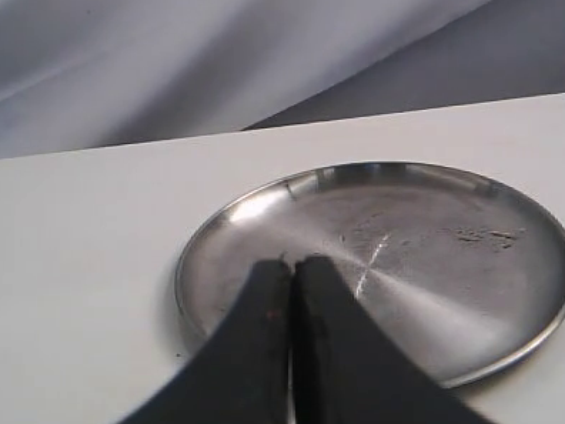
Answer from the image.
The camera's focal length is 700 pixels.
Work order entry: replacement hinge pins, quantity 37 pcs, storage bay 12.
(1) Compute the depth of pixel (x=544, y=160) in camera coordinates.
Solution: about 21.8 in
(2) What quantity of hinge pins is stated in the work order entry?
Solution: 37 pcs
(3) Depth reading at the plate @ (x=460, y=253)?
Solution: about 17.3 in
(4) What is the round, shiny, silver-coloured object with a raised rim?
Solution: A metal plate or tray
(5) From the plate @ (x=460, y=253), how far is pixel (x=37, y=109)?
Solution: about 24.0 in
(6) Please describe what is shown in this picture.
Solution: A round metal plate with some marks on its surface rests on a white table, with dark gripper fingers in the foreground and pale grey fabric behind.
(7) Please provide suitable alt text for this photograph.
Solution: A dark gripper in front of a round metal plate on a white tabletop.
